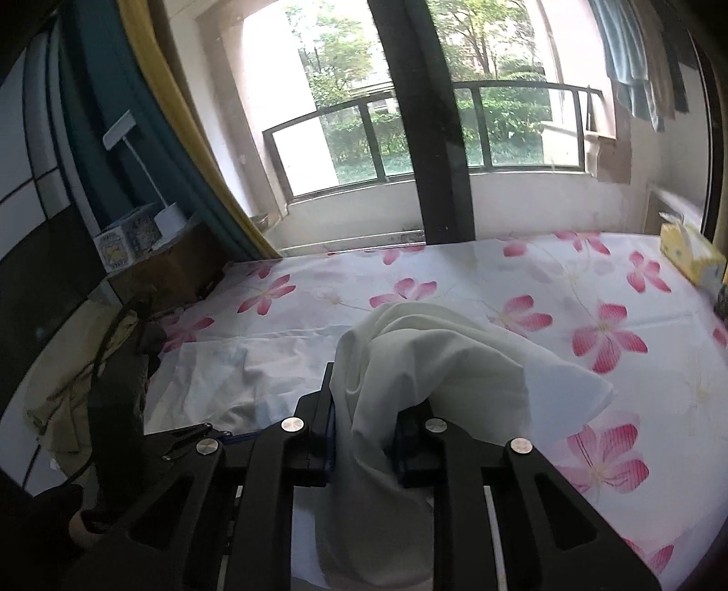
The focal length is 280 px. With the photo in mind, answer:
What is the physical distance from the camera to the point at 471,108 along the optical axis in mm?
1376

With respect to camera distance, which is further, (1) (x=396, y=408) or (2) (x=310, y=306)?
(2) (x=310, y=306)

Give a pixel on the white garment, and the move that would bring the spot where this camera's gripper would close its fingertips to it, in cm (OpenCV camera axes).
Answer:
(437, 359), offset (2.5, -1.6, -3.6)

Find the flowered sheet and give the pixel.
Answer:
(605, 337)

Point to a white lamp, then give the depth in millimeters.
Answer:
[169,214], 532 millimeters

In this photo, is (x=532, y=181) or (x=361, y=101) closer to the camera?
(x=532, y=181)

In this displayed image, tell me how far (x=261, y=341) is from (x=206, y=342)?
110mm

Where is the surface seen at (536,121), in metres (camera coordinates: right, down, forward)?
(1.144, -1.190, 1.294)

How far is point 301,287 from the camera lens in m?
0.45

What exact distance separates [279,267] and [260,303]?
0.345ft

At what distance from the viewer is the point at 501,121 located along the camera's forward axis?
1.38 m

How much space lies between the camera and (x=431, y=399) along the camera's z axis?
0.311 ft

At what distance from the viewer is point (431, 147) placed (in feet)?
1.35

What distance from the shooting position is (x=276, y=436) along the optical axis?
7.3 cm

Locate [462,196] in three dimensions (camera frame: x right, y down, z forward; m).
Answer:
(0.181, -0.191, 0.461)

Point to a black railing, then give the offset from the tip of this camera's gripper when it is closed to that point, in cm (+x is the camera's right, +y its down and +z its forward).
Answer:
[372,141], offset (6.6, -111.1, 153.2)

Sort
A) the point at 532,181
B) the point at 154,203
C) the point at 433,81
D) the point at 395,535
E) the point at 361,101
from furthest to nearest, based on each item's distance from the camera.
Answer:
the point at 361,101 → the point at 532,181 → the point at 154,203 → the point at 433,81 → the point at 395,535

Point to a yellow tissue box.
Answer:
[692,255]

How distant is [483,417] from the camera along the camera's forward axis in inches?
3.73

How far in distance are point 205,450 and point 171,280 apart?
536 mm

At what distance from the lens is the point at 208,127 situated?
55.07 inches

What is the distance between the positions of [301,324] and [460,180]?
0.36 meters
